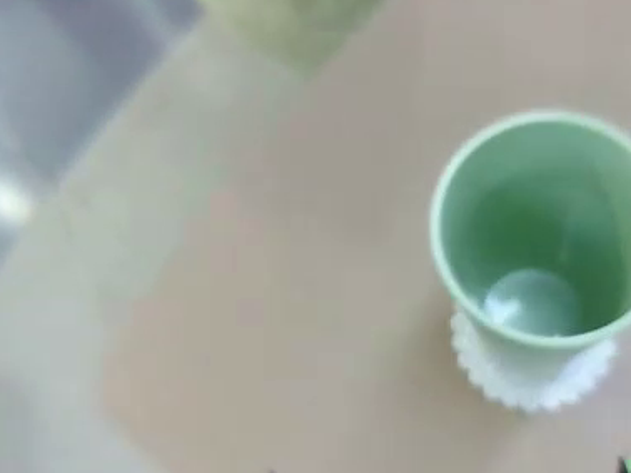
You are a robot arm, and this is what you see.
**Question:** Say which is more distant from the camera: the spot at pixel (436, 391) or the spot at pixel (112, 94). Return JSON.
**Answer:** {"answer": "spot at pixel (112, 94)"}

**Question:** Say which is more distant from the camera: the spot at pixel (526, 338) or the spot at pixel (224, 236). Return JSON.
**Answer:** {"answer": "spot at pixel (224, 236)"}

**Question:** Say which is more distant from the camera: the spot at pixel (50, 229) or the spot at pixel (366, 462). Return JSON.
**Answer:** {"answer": "spot at pixel (50, 229)"}

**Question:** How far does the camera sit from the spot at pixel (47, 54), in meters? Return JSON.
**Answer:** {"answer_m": 1.779}

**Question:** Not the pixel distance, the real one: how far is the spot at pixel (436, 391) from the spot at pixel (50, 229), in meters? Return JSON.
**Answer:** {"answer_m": 1.488}

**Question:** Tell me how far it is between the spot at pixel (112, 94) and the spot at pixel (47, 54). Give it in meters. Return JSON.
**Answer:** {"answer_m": 0.375}

